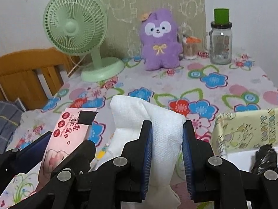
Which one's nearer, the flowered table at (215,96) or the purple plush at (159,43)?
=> I'd say the flowered table.
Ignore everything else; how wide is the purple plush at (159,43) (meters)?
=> Best guess: 0.131 m.
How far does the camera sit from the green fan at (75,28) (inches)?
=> The green fan at (75,28) sits about 18.4 in away.
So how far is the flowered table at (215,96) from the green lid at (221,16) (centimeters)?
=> Roughly 26.7 cm.
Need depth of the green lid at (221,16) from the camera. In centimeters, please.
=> About 54.4 cm from the camera.
